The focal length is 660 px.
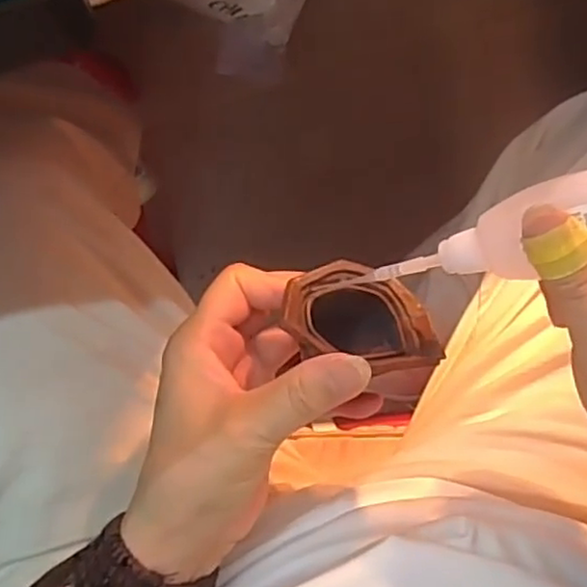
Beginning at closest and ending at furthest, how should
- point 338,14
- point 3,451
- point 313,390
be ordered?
point 313,390, point 3,451, point 338,14

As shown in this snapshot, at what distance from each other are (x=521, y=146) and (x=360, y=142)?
1.418 ft

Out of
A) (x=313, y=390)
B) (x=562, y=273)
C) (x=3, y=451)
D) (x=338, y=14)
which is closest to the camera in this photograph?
(x=562, y=273)

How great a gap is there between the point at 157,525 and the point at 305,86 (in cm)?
72.6

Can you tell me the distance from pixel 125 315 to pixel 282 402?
144 mm

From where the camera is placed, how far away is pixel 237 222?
2.927 feet

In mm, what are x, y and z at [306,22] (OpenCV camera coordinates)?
(17, -365, 868)

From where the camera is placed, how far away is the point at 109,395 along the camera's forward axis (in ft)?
1.149

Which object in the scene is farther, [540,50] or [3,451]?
[540,50]

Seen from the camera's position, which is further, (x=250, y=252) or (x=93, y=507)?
(x=250, y=252)

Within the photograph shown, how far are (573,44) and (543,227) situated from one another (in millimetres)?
841

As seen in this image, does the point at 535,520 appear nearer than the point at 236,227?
Yes

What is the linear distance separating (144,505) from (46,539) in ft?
0.290

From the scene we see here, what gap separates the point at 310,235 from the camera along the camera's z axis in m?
0.904

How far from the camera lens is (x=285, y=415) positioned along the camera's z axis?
24.9 centimetres

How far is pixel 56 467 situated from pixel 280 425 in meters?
0.144

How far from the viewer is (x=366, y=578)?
0.959ft

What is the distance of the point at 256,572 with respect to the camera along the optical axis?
0.321m

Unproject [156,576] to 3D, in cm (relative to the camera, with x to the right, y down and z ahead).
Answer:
(-5.4, 11.0, 26.8)

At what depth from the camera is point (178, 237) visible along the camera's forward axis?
2.885ft

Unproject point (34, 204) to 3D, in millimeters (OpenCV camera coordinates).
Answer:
(-136, -47, 346)

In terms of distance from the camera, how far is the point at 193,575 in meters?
0.278

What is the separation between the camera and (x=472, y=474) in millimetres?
364
